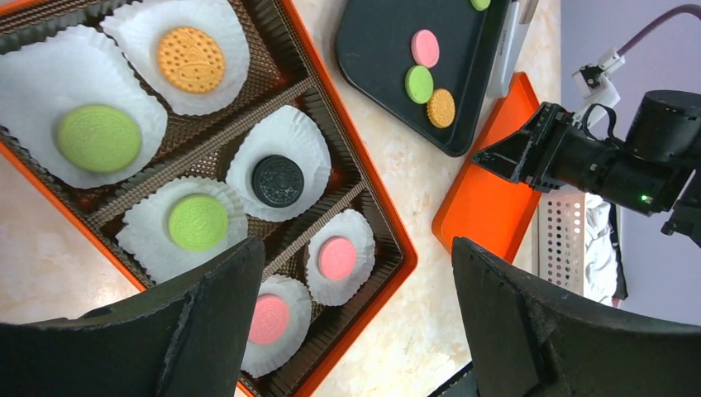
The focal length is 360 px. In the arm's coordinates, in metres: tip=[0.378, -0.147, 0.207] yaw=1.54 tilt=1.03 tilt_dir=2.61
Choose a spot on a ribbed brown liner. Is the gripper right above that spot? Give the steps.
Ribbed brown liner: at (205, 138)
Going straight down, the gripper lands at: (220, 219)
Gap right in the picture ≈ -0.018 m
Gap up in the picture ≈ 0.060 m
Picture right, in the arm's axes = (cos(yaw), sin(yaw)) = (cos(1.54), sin(1.54)) = (0.031, 1.000)
Picture up, in the arm's axes = (-sin(yaw), cos(yaw)) = (-1.000, 0.031)
Move = gap right × picture right + gap up × picture up = -0.018 × (0.031, 1.000) + 0.060 × (-1.000, 0.031) = (-0.061, -0.016) m
New position = tip + move = (0.378, -0.147) + (-0.061, -0.016) = (0.317, -0.163) m
Distance to move = √((-0.061)² + (-0.016)²) = 0.063 m
Lined up (within 0.02 m)? 0.063 ≥ 0.02, so no
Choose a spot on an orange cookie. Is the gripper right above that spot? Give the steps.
Orange cookie: at (188, 55)
Going straight down, the gripper lands at: (220, 219)
Gap right in the picture ≈ -0.026 m
Gap up in the picture ≈ 0.122 m
Picture right, in the arm's axes = (cos(yaw), sin(yaw)) = (cos(1.54), sin(1.54)) = (0.031, 1.000)
Picture up, in the arm's axes = (-sin(yaw), cos(yaw)) = (-1.000, 0.031)
Move = gap right × picture right + gap up × picture up = -0.026 × (0.031, 1.000) + 0.122 × (-1.000, 0.031) = (-0.123, -0.022) m
New position = tip + move = (0.378, -0.147) + (-0.123, -0.022) = (0.255, -0.169) m
Distance to move = √((-0.123)² + (-0.022)²) = 0.125 m
Lined up (within 0.02 m)? 0.125 ≥ 0.02, so no
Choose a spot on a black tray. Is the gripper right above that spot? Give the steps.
Black tray: at (380, 22)
Going straight down, the gripper lands at: (220, 219)
Gap right in the picture ≈ 0.175 m
Gap up in the picture ≈ 0.209 m
Picture right, in the arm's axes = (cos(yaw), sin(yaw)) = (cos(1.54), sin(1.54)) = (0.031, 1.000)
Picture up, in the arm's axes = (-sin(yaw), cos(yaw)) = (-1.000, 0.031)
Move = gap right × picture right + gap up × picture up = 0.175 × (0.031, 1.000) + 0.209 × (-1.000, 0.031) = (-0.204, 0.181) m
New position = tip + move = (0.378, -0.147) + (-0.204, 0.181) = (0.174, 0.034) m
Distance to move = √((-0.204)² + 0.181²) = 0.273 m
Lined up (within 0.02 m)? 0.273 ≥ 0.02, so no
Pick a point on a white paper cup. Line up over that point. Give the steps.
White paper cup: at (66, 74)
Going straight down, the gripper lands at: (220, 219)
Gap right in the picture ≈ -0.097 m
Gap up in the picture ≈ 0.097 m
Picture right, in the arm's axes = (cos(yaw), sin(yaw)) = (cos(1.54), sin(1.54)) = (0.031, 1.000)
Picture up, in the arm's axes = (-sin(yaw), cos(yaw)) = (-1.000, 0.031)
Move = gap right × picture right + gap up × picture up = -0.097 × (0.031, 1.000) + 0.097 × (-1.000, 0.031) = (-0.100, -0.094) m
New position = tip + move = (0.378, -0.147) + (-0.100, -0.094) = (0.278, -0.241) m
Distance to move = √((-0.100)² + (-0.094)²) = 0.137 m
Already lined up (within 0.02 m)? 0.137 ≥ 0.02, so no
